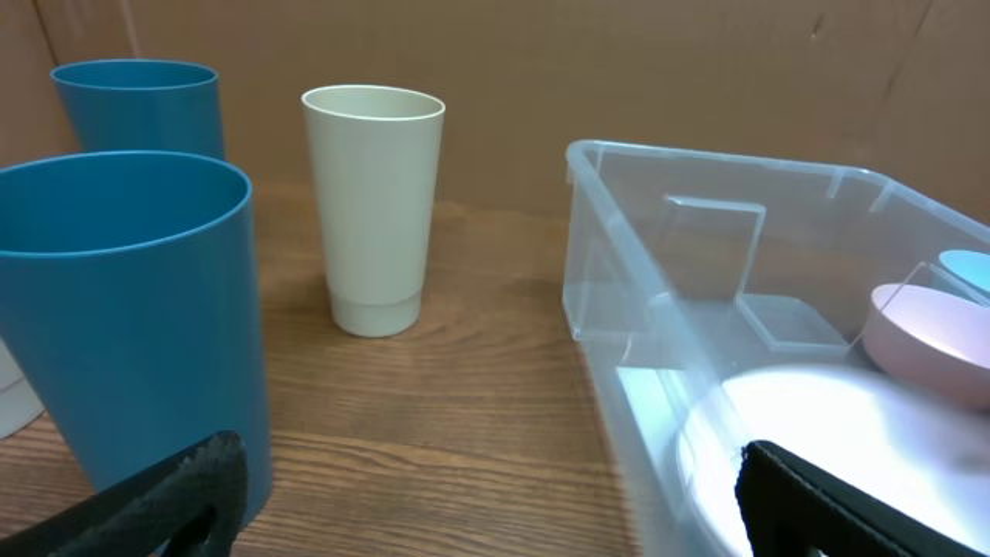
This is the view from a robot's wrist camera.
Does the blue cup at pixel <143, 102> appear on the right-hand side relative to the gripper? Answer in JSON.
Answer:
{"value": false}
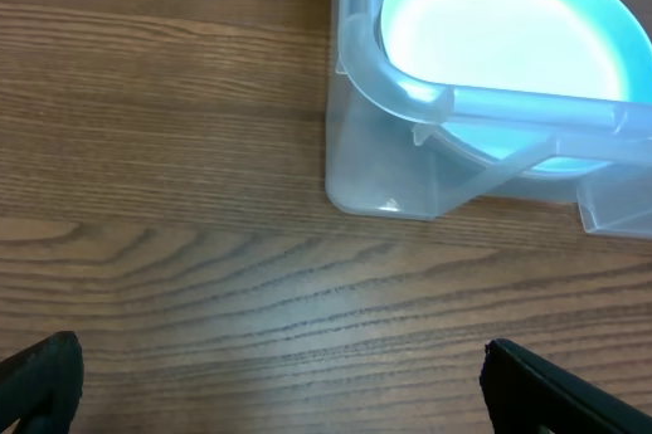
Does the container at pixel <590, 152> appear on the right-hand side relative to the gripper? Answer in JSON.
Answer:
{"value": true}
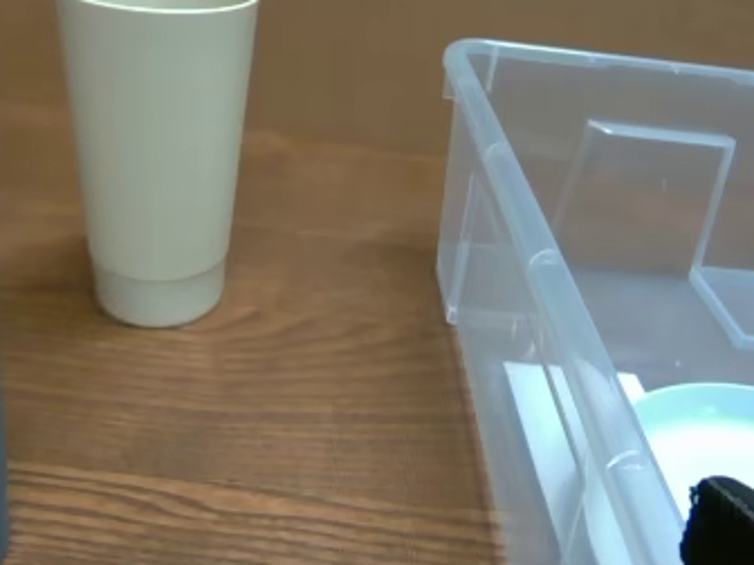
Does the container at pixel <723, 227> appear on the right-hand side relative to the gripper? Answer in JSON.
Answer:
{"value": true}
